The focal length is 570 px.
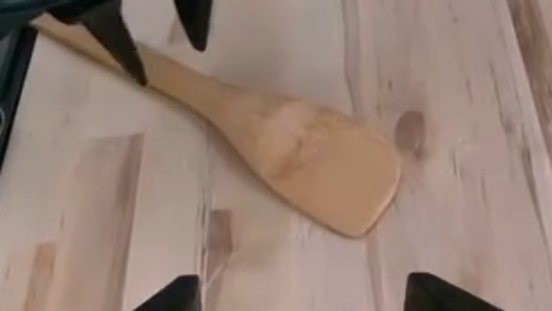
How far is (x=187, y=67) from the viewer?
0.36 metres

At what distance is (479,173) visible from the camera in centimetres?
29.0

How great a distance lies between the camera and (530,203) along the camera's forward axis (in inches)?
10.89

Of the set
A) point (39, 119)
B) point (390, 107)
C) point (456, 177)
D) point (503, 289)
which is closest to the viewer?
point (503, 289)

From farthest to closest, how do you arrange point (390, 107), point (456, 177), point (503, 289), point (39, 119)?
point (39, 119)
point (390, 107)
point (456, 177)
point (503, 289)

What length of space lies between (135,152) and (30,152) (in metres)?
0.07

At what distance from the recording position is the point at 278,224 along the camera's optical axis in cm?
29.3

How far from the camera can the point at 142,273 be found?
29.0 cm

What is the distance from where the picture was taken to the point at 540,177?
0.929ft

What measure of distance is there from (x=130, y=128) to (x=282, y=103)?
0.09 m

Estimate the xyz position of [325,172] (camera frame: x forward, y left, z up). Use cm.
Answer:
(30.4, -2.6, -0.9)

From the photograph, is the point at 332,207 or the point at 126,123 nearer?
the point at 332,207

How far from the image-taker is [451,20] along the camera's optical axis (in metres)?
0.35

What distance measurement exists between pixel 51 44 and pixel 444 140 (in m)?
0.27

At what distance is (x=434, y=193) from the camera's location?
288 mm

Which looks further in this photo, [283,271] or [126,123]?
[126,123]

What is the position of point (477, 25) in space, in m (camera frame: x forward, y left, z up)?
(0.342, -0.118, 0.076)

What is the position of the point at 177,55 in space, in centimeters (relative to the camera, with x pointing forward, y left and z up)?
(37.2, 6.5, 6.5)

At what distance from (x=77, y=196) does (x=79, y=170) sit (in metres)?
0.02

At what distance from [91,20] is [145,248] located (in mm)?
120

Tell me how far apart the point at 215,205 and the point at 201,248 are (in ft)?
0.09

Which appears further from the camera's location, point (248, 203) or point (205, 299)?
point (248, 203)

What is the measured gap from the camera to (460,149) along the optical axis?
0.30 meters
